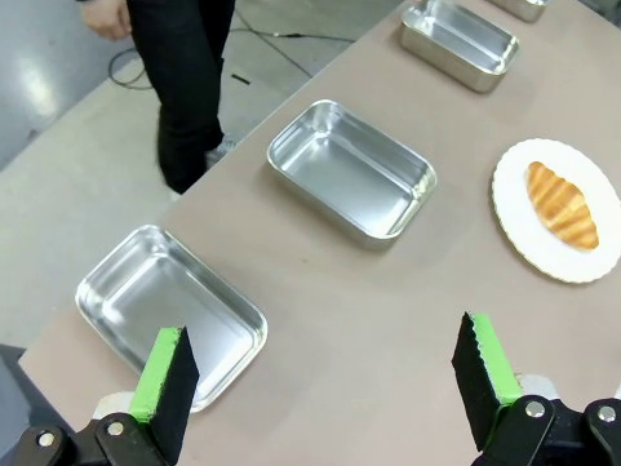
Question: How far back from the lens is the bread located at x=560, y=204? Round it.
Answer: 56 centimeters

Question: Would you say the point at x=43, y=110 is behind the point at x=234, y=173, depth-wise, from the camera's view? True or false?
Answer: true

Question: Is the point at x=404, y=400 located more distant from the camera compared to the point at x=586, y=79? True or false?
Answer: false

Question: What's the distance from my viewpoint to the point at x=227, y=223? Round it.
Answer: 55 centimeters

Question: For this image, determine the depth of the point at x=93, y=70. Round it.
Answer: 183 centimeters

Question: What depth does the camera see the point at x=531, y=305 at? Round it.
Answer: 54 centimeters

